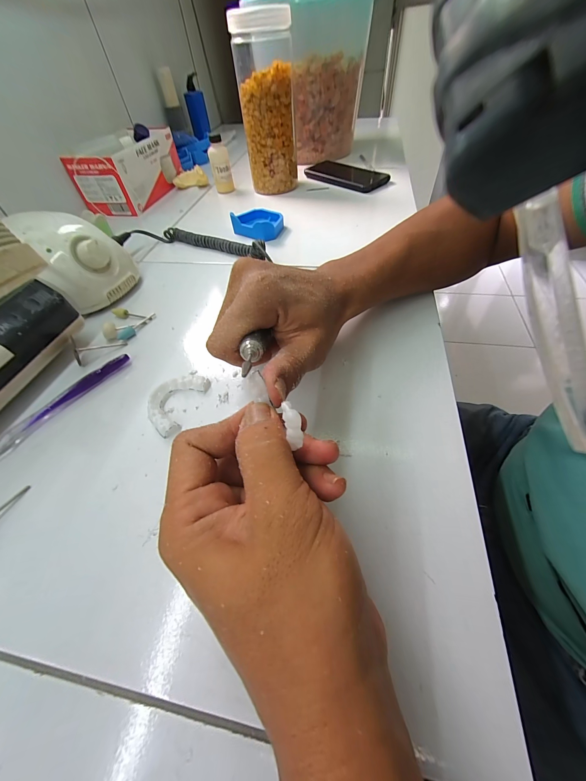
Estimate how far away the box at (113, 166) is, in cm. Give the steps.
Edge pixels: (77, 192), (178, 155)
True size ~ 20.8 cm
Apparent size = sqrt((178 - 77)**2 + (192 - 155)**2) = 108 px
Focal length ~ 280 px
Distance = focal length * true size / apparent size = 280 * 20.8 / 108 = 53.9 cm
